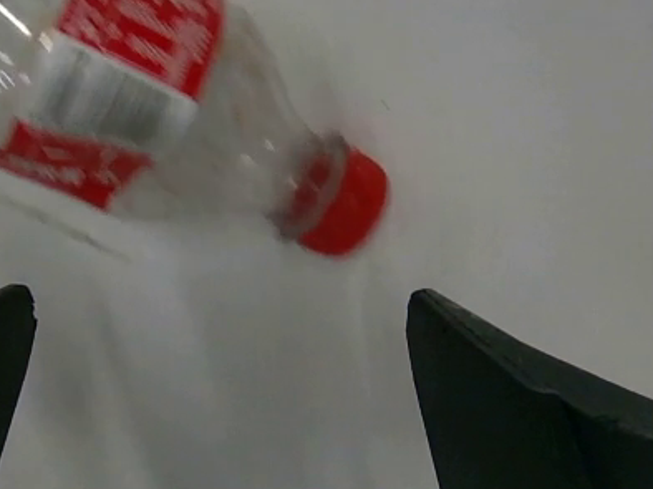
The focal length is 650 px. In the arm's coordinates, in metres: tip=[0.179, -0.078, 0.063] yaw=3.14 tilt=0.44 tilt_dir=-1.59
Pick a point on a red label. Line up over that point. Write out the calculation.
Red label: at (148, 15)
Going straight down, the gripper lands at: (222, 210)
Offset right in the image ≈ -0.013 m
Offset up in the image ≈ 0.062 m
Image right, in the arm's axes = (cos(yaw), sin(yaw)) = (cos(3.14), sin(3.14)) = (-1.000, 0.002)
Image up, in the arm's axes = (-sin(yaw), cos(yaw)) = (-0.002, -1.000)
Move = offset right · image right + offset up · image up = -0.013 · (-1.000, 0.002) + 0.062 · (-0.002, -1.000) = (0.013, -0.062) m
Target = tip + move = (0.179, -0.078) + (0.013, -0.062) = (0.192, -0.140) m
Length of the move = √(0.013² + (-0.062)²) = 0.063 m
Lined up to begin with (within 0.02 m)? 0.063 ≥ 0.02, so no
